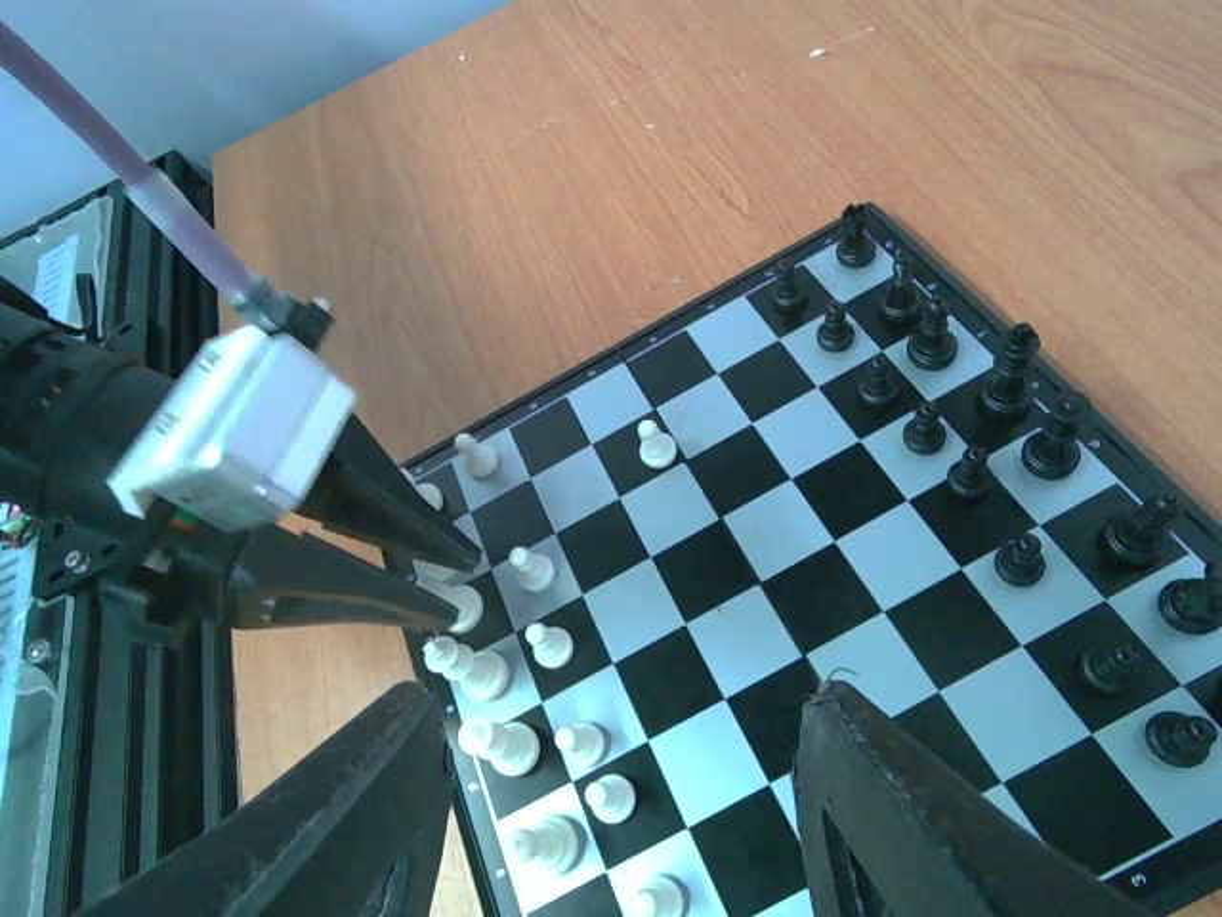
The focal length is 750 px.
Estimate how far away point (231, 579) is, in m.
0.22
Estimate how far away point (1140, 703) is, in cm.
23.1
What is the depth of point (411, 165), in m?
0.51
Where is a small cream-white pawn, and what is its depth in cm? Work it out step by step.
Position in the image: (482, 459)
Edge pixels: (456, 437), (491, 472)
Apparent size = sqrt((491 - 456)**2 + (472 - 437)**2) = 49 px
Physical size ~ 2.3 cm
Distance from the camera = focal length * physical size / apparent size = 750 * 2.3 / 49 = 35.2 cm
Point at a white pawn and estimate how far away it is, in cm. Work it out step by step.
Position in the image: (659, 449)
Edge pixels: (656, 422), (660, 469)
Apparent size = sqrt((660 - 656)**2 + (469 - 422)**2) = 47 px
Physical size ~ 2.0 cm
Distance from the camera = focal length * physical size / apparent size = 750 * 2.0 / 47 = 31.9 cm
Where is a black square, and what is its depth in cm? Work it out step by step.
Position in the image: (948, 625)
Edge pixels: (915, 653), (988, 604)
Apparent size = sqrt((988 - 915)**2 + (653 - 604)**2) = 88 px
Physical size ~ 3.1 cm
Distance from the camera = focal length * physical size / apparent size = 750 * 3.1 / 88 = 26.4 cm
